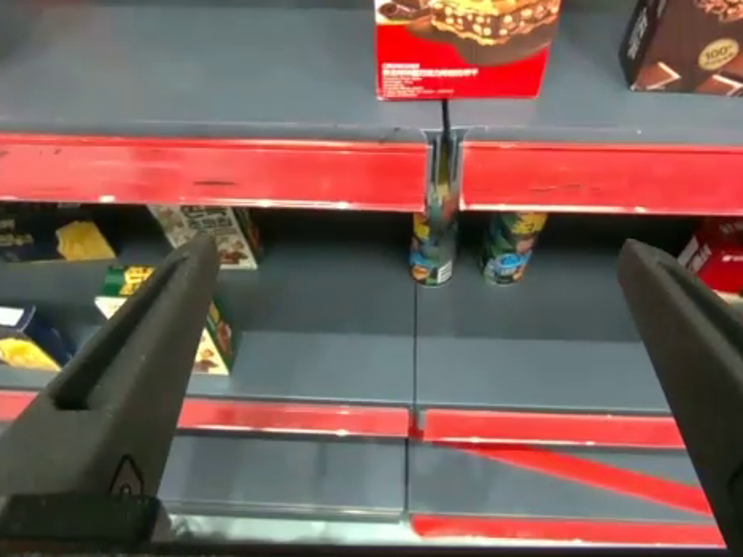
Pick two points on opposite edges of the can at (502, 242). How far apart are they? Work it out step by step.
Actual span ≈ 6.3 cm
Edge pixels: (486, 237), (531, 252)
Apparent span = √((531 − 486)² + (252 − 237)²) = 47 px
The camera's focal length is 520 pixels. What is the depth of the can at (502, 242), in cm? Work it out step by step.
Depth = focal length × actual span ÷ apparent span = 520 × 6.3 ÷ 47 = 69.7 cm
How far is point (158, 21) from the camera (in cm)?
37.8
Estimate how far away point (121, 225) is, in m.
0.809
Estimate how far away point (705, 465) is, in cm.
9.3
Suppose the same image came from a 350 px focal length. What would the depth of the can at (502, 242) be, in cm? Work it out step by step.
Depth = focal length × actual span ÷ apparent span = 350 × 6.3 ÷ 47 = 46.9 cm
